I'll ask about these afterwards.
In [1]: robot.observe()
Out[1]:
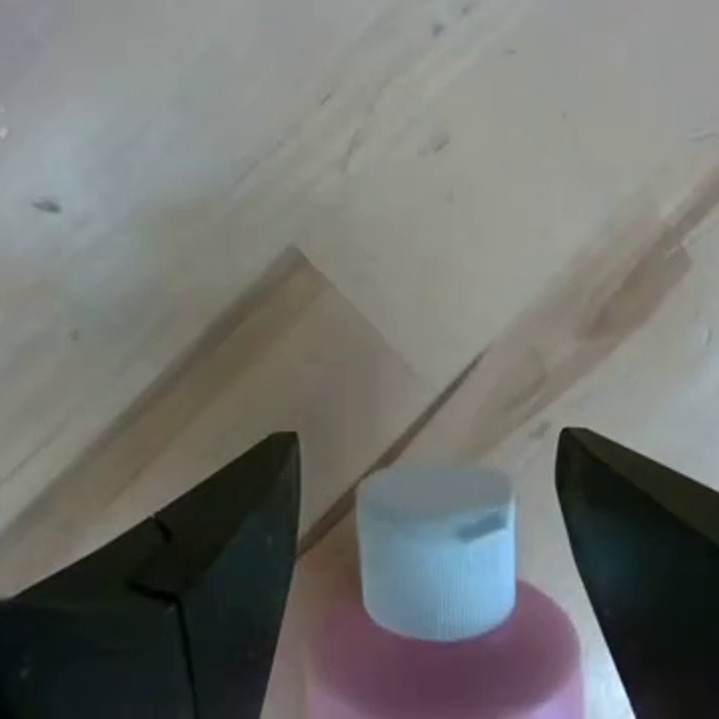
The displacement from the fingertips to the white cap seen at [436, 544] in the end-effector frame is 0.2 cm left, 0.8 cm down and 1.0 cm back.
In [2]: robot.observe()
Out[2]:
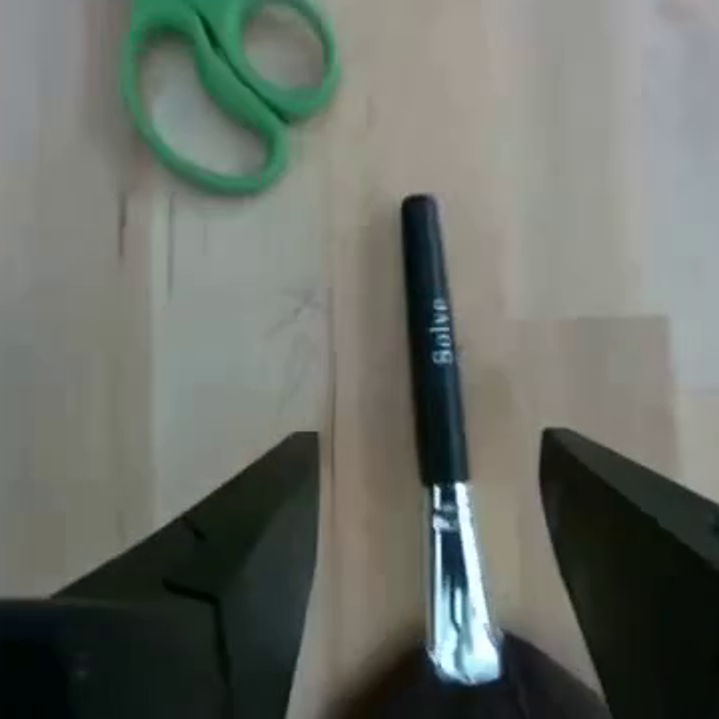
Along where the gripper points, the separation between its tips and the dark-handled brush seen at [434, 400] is 4.9 cm.
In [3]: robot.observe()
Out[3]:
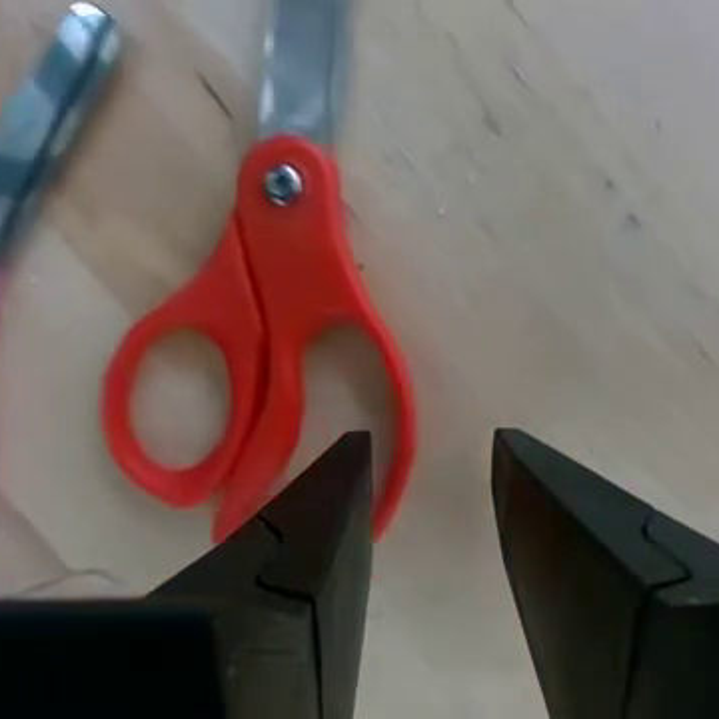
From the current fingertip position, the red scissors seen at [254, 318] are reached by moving 3.2 cm left, 2.3 cm up and 1.1 cm forward.
